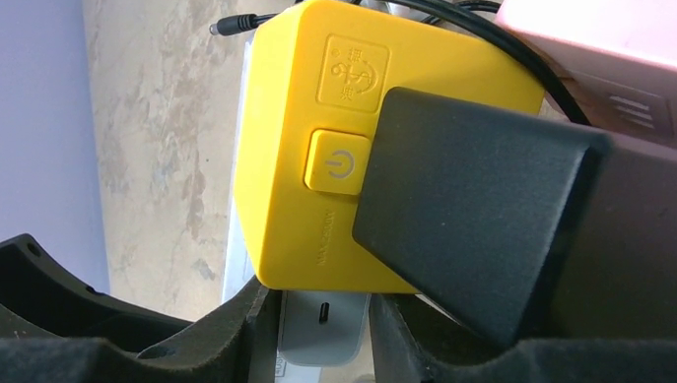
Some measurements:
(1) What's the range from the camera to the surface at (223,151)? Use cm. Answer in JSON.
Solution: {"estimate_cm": 31.8}
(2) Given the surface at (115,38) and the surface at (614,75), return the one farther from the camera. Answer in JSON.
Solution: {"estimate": "surface at (115,38)"}
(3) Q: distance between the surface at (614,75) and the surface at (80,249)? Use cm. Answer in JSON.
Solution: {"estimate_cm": 62.2}
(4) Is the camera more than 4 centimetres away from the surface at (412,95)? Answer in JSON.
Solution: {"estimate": true}
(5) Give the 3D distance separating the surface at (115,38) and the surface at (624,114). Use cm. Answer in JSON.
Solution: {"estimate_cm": 54.7}
